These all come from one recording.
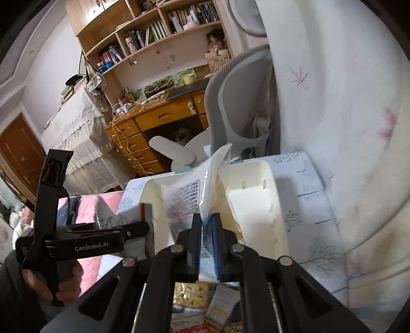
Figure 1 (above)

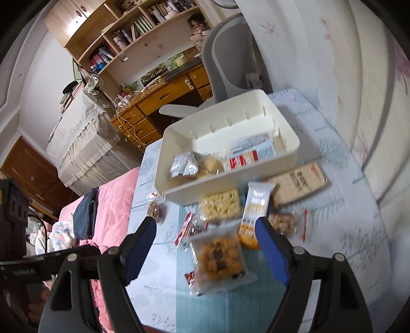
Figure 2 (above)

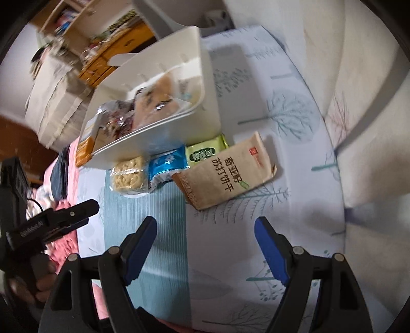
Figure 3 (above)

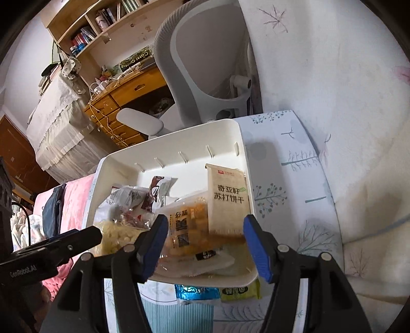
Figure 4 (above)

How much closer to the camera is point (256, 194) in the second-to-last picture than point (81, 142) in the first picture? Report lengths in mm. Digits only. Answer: 951
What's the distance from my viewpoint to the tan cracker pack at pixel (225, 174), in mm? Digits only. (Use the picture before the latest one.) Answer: 194
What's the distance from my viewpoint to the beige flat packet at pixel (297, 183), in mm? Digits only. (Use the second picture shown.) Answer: 260
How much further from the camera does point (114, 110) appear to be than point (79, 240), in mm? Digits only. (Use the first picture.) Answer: 1138
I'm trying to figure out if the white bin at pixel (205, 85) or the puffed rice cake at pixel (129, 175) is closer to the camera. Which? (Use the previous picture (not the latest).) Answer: white bin
